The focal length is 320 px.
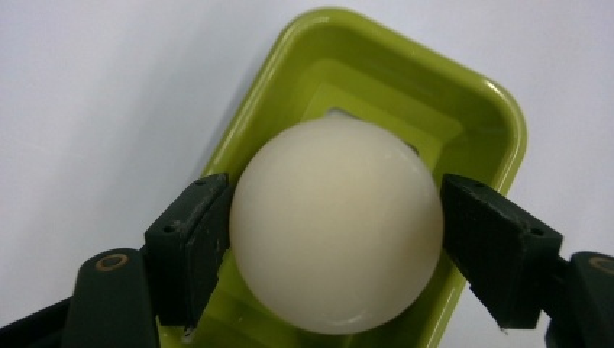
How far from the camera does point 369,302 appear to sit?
90 millimetres

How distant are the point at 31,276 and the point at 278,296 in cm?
12.6

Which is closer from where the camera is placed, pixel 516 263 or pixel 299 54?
pixel 516 263

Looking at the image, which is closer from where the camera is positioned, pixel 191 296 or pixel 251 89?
pixel 191 296

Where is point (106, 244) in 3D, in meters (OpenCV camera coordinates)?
(-0.087, 0.030, 0.136)

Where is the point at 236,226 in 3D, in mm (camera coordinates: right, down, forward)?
(-18, 14, 82)

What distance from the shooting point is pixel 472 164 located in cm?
11.9

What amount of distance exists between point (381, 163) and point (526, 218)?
34mm

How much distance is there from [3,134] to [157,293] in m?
0.133

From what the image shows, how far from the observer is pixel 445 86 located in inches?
4.64

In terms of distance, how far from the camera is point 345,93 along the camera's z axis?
5.41 inches

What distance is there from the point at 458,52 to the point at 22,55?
20.3 centimetres

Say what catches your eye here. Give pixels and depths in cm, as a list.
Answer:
- green dish [477, 109]: 11.7 cm
- cream ball [336, 224]: 7.7 cm

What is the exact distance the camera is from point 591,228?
5.59 inches

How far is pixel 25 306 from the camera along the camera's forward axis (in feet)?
0.433

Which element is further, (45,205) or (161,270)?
(45,205)

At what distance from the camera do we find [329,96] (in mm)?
137

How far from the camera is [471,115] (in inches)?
4.76
